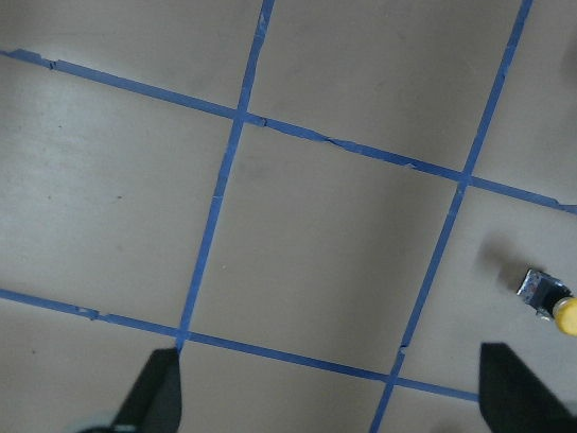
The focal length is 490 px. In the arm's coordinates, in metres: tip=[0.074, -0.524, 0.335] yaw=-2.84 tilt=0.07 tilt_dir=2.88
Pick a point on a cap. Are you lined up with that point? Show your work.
Cap: at (574, 313)
Spot straight below the gripper: (281, 185)
Error right in the picture ≈ 0.271 m
Error up in the picture ≈ -0.119 m
Picture right, in the arm's axes = (cos(yaw), sin(yaw)) = (cos(-2.84), sin(-2.84)) = (-0.955, -0.297)
Picture up, in the arm's axes = (-sin(yaw), cos(yaw)) = (0.297, -0.955)
Move = error right × picture right + error up × picture up = 0.271 × (-0.955, -0.297) + (-0.119) × (0.297, -0.955) = (-0.294, 0.033) m
Target = tip + move = (0.074, -0.524) + (-0.294, 0.033) = (-0.220, -0.491) m
Distance to move = √((-0.294)² + 0.033²) = 0.296 m
Lined up (within 0.02 m)? 0.296 ≥ 0.02, so no
